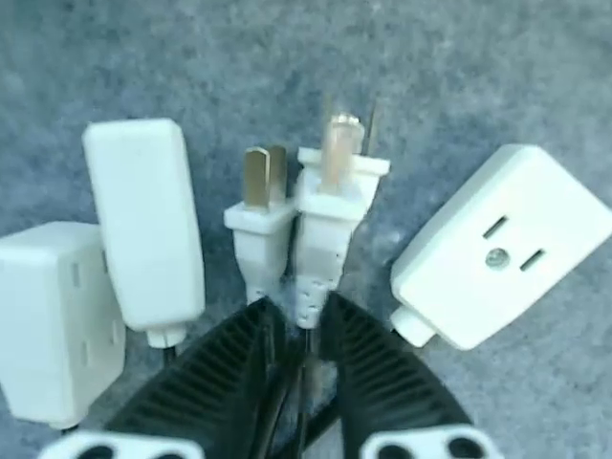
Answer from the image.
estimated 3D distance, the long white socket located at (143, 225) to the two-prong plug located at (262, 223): 3 cm
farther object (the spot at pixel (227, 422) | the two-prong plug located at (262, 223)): The two-prong plug located at (262, 223)
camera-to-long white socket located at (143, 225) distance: 10 cm
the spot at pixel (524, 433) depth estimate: 13 cm
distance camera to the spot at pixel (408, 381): 9 cm
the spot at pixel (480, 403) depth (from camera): 13 cm
